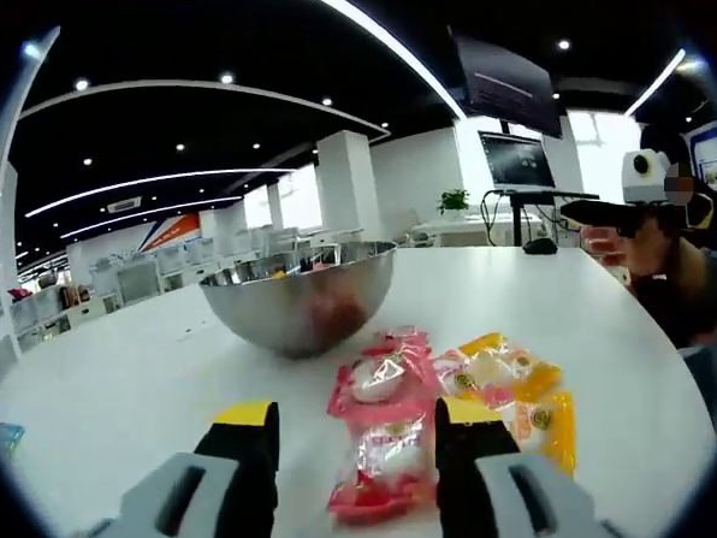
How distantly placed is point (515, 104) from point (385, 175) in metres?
4.823

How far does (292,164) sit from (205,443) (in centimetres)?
615.2

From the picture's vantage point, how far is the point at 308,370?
0.669 feet

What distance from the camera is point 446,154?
4.410m

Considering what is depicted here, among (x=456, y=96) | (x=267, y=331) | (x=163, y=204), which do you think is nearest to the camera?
(x=267, y=331)

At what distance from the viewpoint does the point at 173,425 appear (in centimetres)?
12.6

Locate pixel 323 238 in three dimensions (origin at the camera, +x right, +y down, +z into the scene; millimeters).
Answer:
(-451, -385, 3207)

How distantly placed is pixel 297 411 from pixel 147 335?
37.0cm

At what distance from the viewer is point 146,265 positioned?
1.499 metres

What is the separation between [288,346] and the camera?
189mm

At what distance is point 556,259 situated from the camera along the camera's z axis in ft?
1.437

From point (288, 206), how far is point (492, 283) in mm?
5972

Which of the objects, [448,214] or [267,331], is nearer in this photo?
[267,331]

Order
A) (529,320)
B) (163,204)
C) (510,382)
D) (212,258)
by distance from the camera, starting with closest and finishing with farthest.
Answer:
(510,382) → (529,320) → (212,258) → (163,204)

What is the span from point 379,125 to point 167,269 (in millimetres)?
4190

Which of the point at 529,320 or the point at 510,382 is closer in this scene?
the point at 510,382

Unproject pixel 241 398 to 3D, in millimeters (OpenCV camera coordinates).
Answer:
(-93, 102, 166)

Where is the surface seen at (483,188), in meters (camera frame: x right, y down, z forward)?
(2.320, -1.530, 4.183)

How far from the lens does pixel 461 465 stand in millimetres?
58

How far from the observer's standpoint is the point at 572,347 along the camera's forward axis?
154mm

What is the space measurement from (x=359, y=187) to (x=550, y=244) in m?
4.136

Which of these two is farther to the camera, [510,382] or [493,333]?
[493,333]

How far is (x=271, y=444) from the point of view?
7.5 cm
